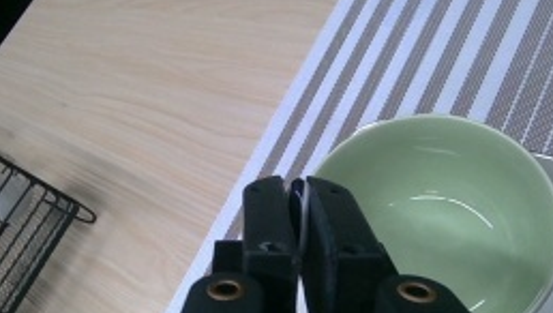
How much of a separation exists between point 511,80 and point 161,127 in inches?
11.22

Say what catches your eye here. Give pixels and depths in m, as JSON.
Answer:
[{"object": "green bowl", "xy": [446, 215], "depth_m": 0.271}]

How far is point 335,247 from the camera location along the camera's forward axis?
77mm

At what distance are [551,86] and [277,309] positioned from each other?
0.292 metres

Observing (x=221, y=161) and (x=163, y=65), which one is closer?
(x=221, y=161)

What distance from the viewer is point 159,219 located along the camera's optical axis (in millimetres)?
379

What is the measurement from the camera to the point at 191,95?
43.5 centimetres

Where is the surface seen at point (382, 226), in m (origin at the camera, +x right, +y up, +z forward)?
(0.063, -0.042, 0.280)

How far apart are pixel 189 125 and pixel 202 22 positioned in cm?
12.7

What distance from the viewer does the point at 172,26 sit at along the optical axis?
0.500 metres

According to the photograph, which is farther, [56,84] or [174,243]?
[56,84]

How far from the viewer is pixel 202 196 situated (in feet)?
1.224

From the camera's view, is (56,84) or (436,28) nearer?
(436,28)

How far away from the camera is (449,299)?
68mm

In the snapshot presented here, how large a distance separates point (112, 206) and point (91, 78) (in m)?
0.185

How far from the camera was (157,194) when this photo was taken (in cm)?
39.4

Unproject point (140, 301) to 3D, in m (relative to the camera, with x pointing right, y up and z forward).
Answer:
(-0.105, -0.112, 0.348)

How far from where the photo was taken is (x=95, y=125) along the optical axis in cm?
47.5
